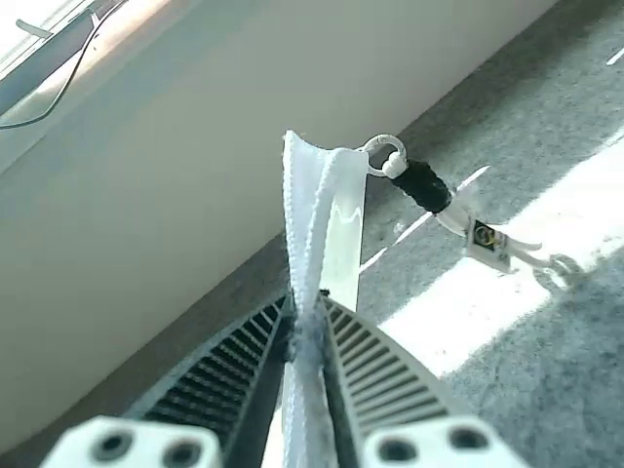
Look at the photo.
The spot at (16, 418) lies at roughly 53.0 centimetres from the camera.
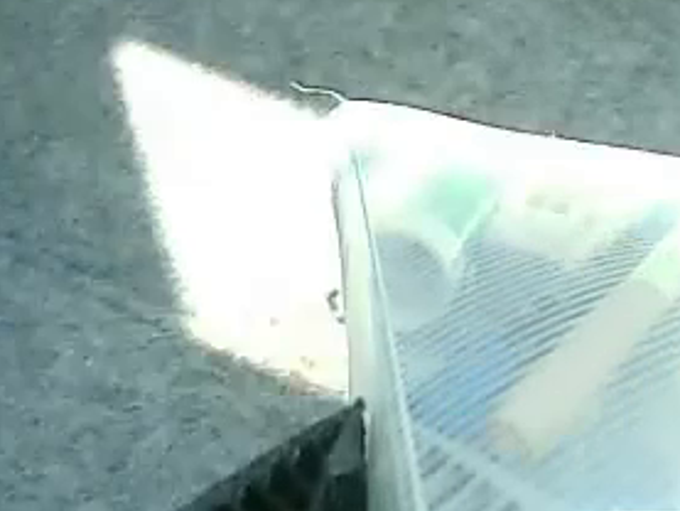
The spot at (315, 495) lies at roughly 12.1 centimetres from the camera.
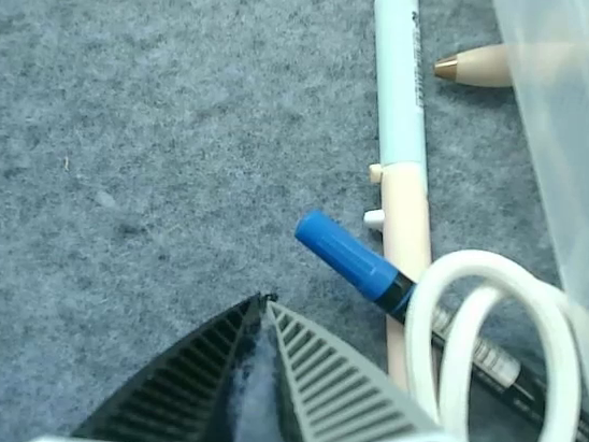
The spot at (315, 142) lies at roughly 14.4 centimetres from the camera.
